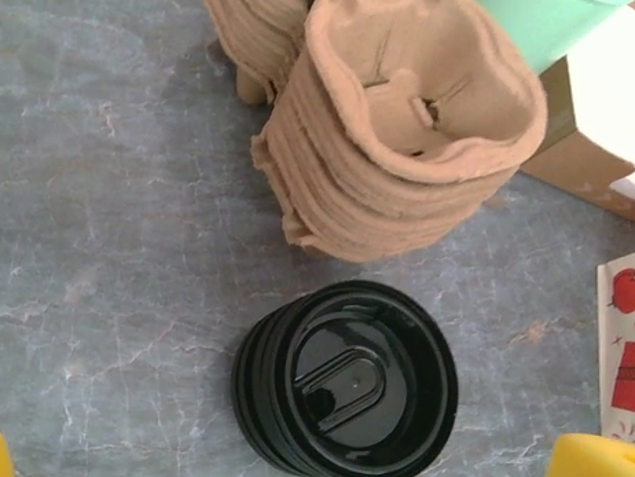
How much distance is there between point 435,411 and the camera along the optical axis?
252 millimetres

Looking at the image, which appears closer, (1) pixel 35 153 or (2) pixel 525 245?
(1) pixel 35 153

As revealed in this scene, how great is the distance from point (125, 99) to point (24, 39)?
0.221 ft

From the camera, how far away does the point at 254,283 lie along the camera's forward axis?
1.030ft

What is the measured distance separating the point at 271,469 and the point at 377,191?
0.156 metres

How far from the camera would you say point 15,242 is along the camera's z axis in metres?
0.264

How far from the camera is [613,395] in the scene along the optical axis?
15.15 inches

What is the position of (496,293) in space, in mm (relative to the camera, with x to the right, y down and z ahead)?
(126, 39, 391)

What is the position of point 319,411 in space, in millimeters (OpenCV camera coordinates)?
(1, 78, 240)

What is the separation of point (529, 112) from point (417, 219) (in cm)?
7.0

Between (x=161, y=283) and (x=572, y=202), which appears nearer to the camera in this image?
(x=161, y=283)

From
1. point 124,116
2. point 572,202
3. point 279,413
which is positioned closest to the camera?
point 279,413

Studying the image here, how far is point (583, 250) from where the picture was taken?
1.462 ft

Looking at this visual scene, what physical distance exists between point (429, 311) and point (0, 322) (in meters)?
0.253

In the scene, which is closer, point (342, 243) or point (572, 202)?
point (342, 243)

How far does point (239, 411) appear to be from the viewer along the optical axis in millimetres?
259

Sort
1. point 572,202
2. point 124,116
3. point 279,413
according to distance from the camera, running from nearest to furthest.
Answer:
point 279,413
point 124,116
point 572,202

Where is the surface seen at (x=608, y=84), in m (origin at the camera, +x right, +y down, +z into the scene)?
(0.239, -0.126, 0.469)

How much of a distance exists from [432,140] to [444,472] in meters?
0.193

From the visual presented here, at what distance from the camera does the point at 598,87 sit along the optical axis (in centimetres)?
46.1

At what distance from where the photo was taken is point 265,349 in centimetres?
24.8

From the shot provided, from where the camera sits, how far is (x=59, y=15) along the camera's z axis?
0.323m

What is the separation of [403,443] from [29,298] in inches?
7.66
